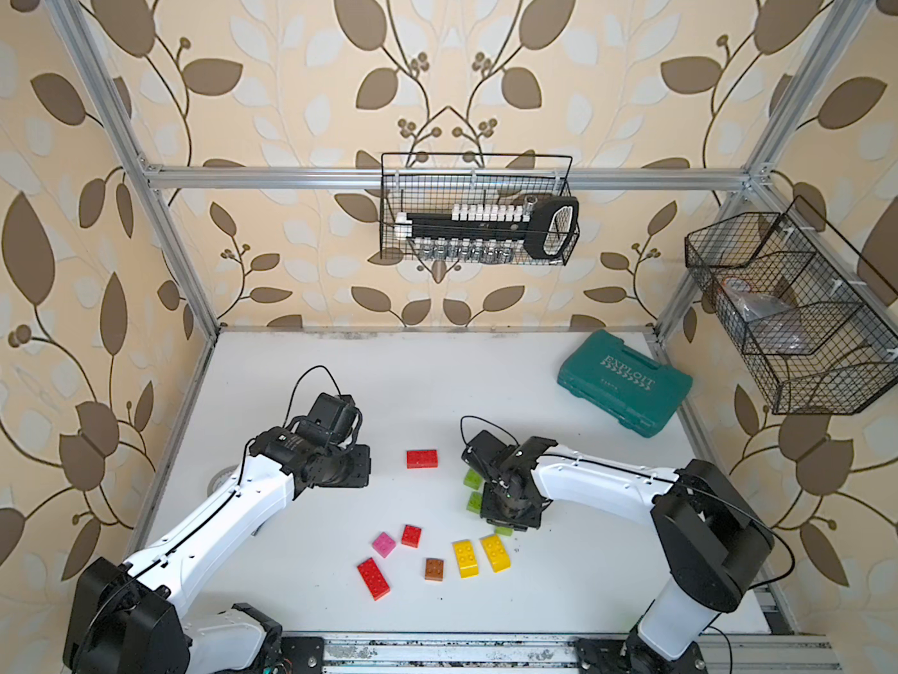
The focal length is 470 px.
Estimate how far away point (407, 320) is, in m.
1.253
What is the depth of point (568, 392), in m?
1.094
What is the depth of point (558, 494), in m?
0.619
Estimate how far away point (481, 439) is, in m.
0.754
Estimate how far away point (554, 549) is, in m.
0.886
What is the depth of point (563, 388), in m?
1.097
